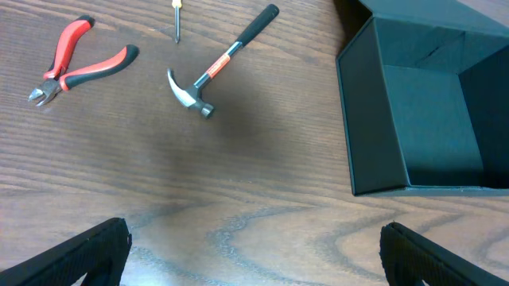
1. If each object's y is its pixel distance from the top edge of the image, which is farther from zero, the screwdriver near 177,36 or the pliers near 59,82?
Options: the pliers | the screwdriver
the pliers
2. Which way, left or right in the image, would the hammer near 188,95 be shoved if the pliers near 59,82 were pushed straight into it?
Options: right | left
right
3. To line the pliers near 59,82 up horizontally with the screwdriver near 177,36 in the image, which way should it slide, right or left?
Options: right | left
right
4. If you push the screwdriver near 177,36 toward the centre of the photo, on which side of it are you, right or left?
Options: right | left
left
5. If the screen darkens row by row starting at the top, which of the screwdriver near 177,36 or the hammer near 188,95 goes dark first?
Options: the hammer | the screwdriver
the screwdriver
